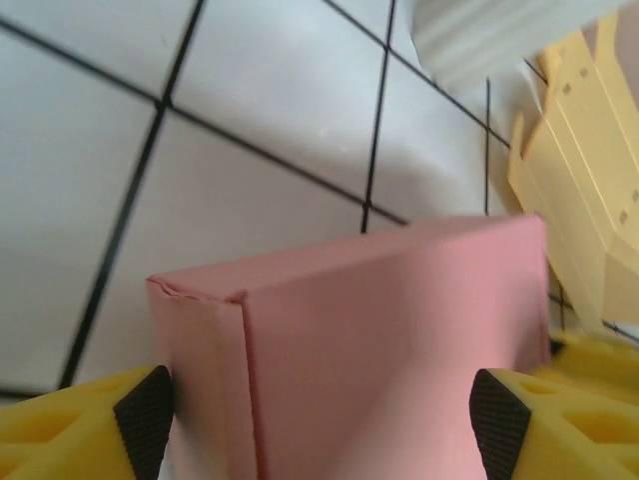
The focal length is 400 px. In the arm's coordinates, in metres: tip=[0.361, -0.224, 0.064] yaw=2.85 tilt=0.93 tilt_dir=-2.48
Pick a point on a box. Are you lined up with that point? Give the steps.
Box: at (379, 330)
Going straight down, the gripper lands at: (323, 386)
Offset right in the image ≈ 0.017 m
Offset up in the image ≈ 0.013 m
Image right, in the arm's axes = (cos(yaw), sin(yaw)) = (cos(2.85), sin(2.85)) = (-0.958, 0.287)
Image up, in the arm's axes = (-sin(yaw), cos(yaw)) = (-0.287, -0.958)
Move = offset right × image right + offset up × image up = 0.017 × (-0.958, 0.287) + 0.013 × (-0.287, -0.958) = (-0.020, -0.008) m
Target = tip + move = (0.361, -0.224) + (-0.020, -0.008) = (0.341, -0.232) m
Distance to move = √((-0.020)² + (-0.008)²) = 0.022 m
Lined up (within 0.02 m)? 0.022 ≥ 0.02, so no
